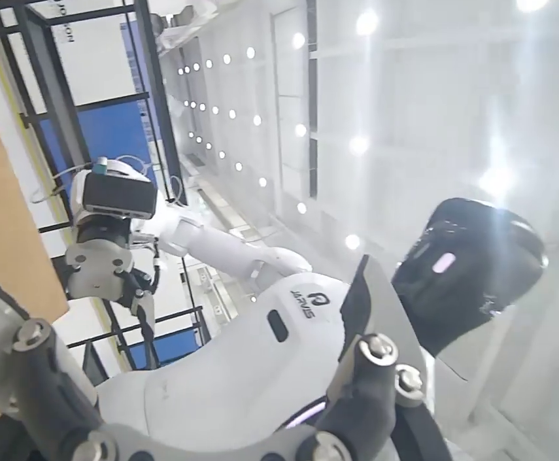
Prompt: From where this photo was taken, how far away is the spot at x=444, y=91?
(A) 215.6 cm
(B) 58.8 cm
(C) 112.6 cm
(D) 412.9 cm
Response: D

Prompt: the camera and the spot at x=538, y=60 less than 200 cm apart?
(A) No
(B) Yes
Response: A

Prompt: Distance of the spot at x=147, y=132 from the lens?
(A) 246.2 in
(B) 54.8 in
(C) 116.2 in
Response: C

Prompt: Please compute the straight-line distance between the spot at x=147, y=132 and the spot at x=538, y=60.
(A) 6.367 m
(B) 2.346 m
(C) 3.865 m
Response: C

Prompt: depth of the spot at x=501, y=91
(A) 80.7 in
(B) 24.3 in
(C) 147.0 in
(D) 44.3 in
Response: C

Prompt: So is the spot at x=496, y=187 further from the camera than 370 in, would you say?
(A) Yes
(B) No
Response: B

